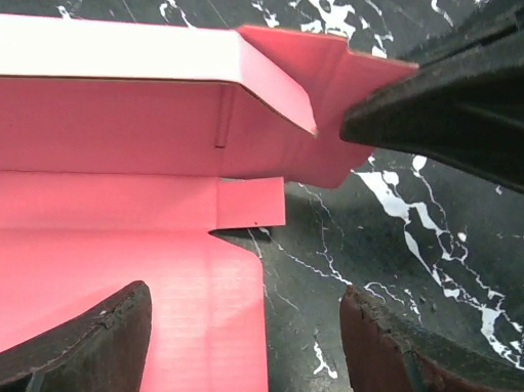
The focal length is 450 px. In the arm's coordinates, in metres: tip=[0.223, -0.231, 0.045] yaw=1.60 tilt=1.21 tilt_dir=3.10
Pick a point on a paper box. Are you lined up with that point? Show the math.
Paper box: at (37, 138)
Spot straight below the gripper: (230, 310)
Gap right in the picture ≈ -0.073 m
Gap up in the picture ≈ 0.052 m
Picture right, in the arm's axes = (cos(yaw), sin(yaw)) = (cos(1.60), sin(1.60)) = (-0.029, 1.000)
Picture up, in the arm's axes = (-sin(yaw), cos(yaw)) = (-1.000, -0.029)
Move = gap right · picture right + gap up · picture up = -0.073 · (-0.029, 1.000) + 0.052 · (-1.000, -0.029) = (-0.050, -0.075) m
New position = tip + move = (0.223, -0.231) + (-0.050, -0.075) = (0.173, -0.306) m
Distance to move = √((-0.050)² + (-0.075)²) = 0.090 m
Lined up (within 0.02 m)? 0.090 ≥ 0.02, so no
